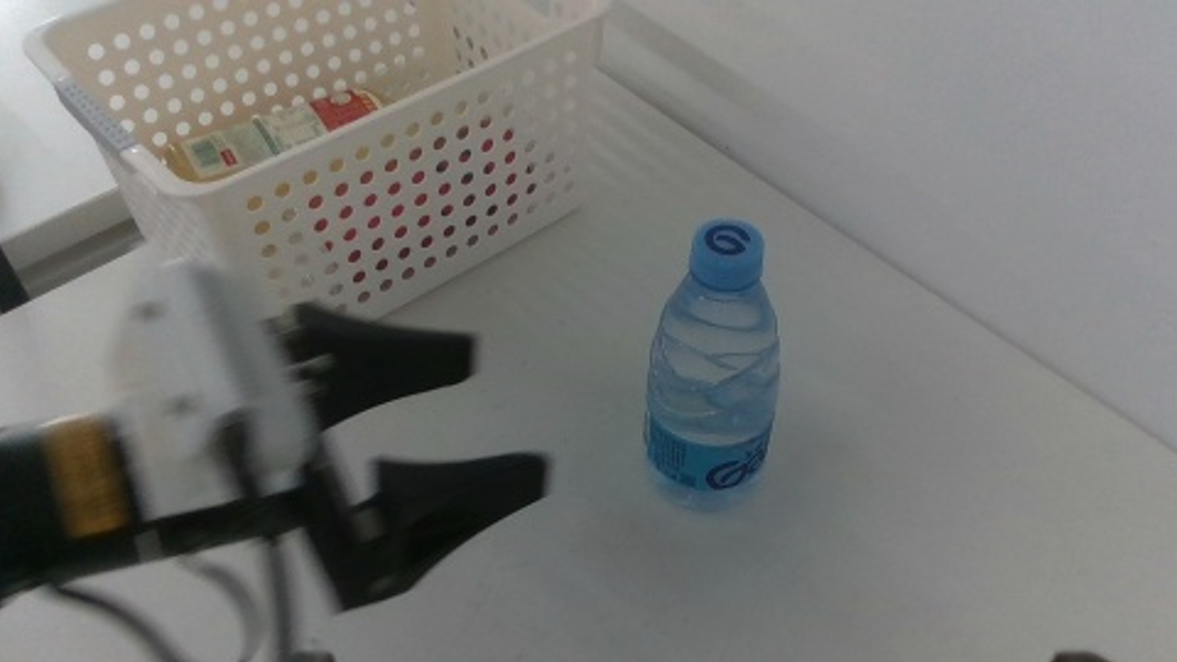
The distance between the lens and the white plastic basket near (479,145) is 628 mm.
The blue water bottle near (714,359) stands 180 mm high.
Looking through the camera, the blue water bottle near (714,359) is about 500 mm away.
